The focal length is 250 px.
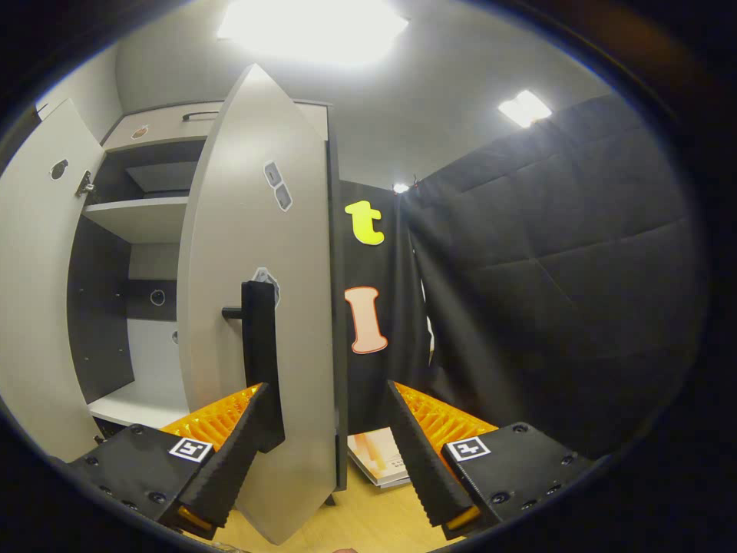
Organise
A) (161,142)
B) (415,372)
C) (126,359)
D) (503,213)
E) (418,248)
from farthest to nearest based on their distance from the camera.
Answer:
(418,248)
(415,372)
(503,213)
(126,359)
(161,142)

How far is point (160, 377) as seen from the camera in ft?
1.321

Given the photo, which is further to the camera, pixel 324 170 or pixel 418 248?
pixel 418 248

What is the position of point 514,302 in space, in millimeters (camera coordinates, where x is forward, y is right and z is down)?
(788, 548, 104)

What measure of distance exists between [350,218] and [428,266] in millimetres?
452

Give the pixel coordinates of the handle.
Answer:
(259,338)

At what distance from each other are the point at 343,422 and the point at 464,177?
1.165m

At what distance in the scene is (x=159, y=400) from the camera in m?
0.332

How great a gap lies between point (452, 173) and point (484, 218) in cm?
34.0

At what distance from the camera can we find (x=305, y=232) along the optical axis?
0.304 metres

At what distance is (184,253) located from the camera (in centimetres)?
12.9

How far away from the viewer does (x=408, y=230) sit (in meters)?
1.263

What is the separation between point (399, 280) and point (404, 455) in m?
1.055

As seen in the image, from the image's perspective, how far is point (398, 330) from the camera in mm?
1053

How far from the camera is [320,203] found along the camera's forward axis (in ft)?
1.175

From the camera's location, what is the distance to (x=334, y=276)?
363 mm

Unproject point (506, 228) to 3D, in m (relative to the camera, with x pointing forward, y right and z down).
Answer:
(0.841, 0.551, -0.212)
